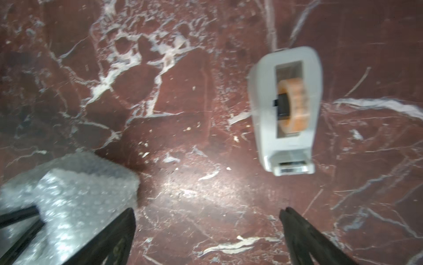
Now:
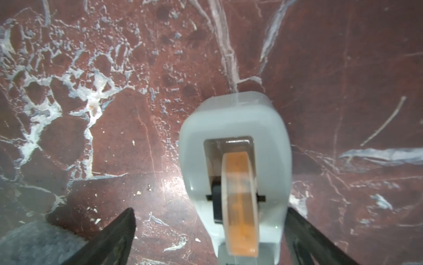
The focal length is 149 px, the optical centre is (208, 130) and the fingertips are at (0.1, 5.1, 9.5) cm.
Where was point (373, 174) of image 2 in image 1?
[351, 115]
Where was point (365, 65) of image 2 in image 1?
[349, 47]
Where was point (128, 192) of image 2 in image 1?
[179, 128]
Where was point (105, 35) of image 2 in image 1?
[191, 11]
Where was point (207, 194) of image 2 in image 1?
[274, 99]
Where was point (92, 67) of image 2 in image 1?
[175, 31]
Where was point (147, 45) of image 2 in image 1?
[220, 21]
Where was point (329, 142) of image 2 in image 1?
[327, 93]
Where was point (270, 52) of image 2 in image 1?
[297, 34]
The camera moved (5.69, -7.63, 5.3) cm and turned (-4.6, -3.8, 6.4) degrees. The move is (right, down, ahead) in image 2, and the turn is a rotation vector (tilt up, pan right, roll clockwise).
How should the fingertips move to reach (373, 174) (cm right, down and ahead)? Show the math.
In image 1: (351, 115)
Lens distortion: small
With the camera's turn undone = (351, 115) rotated by (4.6, 3.8, -6.4) degrees = (370, 83)
Shift in y = 83 - 174 = -91 px
Pixels from centre = 83 - 130 = -47 px
Depth = (focal length * move down - pixels from centre * move ahead) / shift = (149 * (-7.63) - (-47) * 5.3) / (-91) = (-1136.87 - (-249.1)) / (-91) = -887.77 / (-91) = 9.8 cm
Right of the camera ~ 10.9 cm
Down from the camera ~ 2.7 cm
From the fingertips = (right, down, depth) - fingertips = (10.9, 2.7, 9.8) - (0.1, 5.1, 9.5) = (10.8, -2.4, 0.3) cm
Is that point where the fingertips would close? no
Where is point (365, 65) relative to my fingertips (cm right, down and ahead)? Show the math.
In image 1: (349, 47)
Lens distortion: small, but non-square pixels can throw off triangulation
Depth by eye ~ 8.9 cm
Right of the camera ~ 9.5 cm
Down from the camera ~ -3.7 cm
From the fingertips = (right, down, depth) - fingertips = (9.5, -3.7, 8.9) - (0.1, 5.1, 9.5) = (9.4, -8.8, -0.6) cm
Is that point where the fingertips would close? no
